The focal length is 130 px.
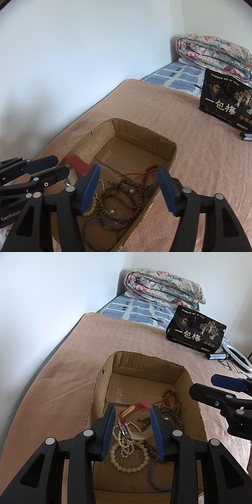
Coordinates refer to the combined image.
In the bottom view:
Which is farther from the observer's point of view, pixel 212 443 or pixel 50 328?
pixel 50 328

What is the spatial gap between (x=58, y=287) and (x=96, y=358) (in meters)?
0.231

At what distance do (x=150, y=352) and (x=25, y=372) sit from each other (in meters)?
0.353

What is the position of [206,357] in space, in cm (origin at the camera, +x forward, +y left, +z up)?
(44.4, -32.7, 8.4)

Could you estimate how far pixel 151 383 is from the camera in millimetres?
292

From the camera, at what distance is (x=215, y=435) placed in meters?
0.222

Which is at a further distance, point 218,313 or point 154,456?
point 218,313

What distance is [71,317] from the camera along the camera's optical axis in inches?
15.13

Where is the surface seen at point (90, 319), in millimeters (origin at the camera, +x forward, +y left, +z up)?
(454, 139, 226)

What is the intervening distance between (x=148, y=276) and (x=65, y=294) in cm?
82.2

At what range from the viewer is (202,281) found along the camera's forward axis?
3.308 feet

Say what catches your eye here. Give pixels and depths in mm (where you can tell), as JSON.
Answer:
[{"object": "pink blanket", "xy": [58, 380], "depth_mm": 257}, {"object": "dark bangle", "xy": [155, 478]}, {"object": "pale bead bracelet", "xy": [131, 470]}, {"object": "ring light", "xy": [238, 357]}, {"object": "red tassel charm", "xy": [172, 394], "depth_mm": 274}, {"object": "pearl strand", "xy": [125, 445]}]

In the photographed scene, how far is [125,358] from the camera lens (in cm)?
26.8

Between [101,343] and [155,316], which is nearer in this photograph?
[101,343]

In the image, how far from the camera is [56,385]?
0.246 m

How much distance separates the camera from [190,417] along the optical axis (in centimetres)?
21.0

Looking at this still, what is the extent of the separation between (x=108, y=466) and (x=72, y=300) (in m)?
0.454

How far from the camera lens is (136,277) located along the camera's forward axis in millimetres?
803
